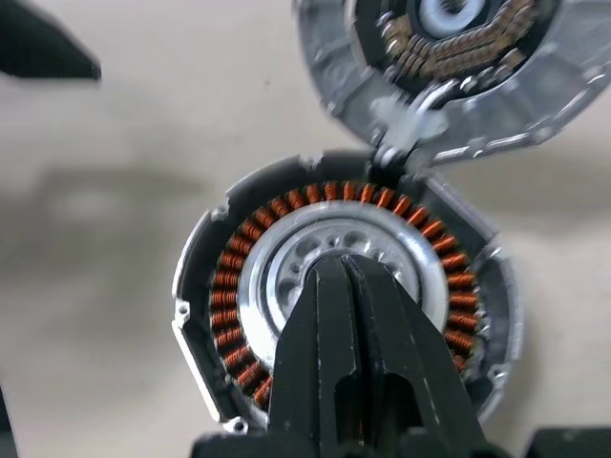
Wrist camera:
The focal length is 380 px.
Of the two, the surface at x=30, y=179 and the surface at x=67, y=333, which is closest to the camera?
surface at x=67, y=333
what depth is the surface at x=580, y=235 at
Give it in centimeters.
14
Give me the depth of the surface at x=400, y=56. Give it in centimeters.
11
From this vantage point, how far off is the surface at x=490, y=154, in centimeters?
11
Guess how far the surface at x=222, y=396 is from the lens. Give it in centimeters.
10
